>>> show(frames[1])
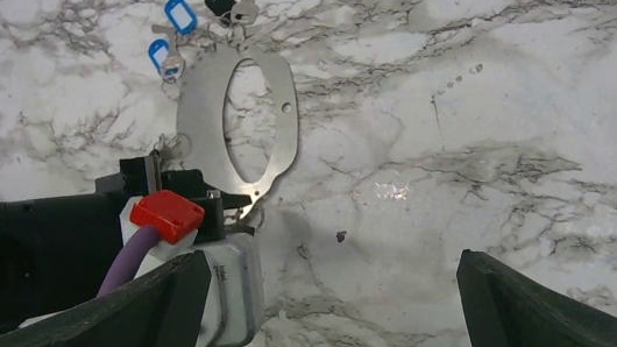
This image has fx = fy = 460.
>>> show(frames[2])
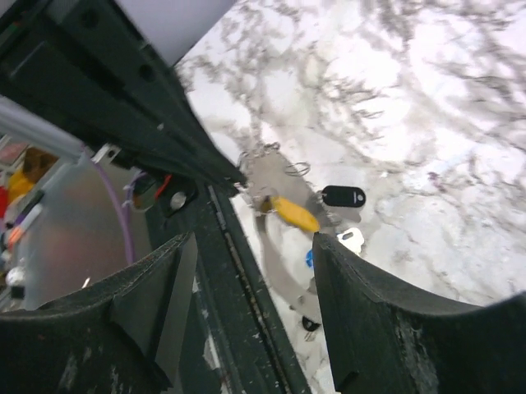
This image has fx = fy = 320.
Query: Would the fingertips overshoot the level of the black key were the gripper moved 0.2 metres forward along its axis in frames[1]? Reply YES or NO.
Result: NO
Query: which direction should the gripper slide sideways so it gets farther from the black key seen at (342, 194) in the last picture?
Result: Left
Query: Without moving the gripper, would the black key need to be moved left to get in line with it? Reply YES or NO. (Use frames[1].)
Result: NO
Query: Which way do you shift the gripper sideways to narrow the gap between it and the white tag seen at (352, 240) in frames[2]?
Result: Right
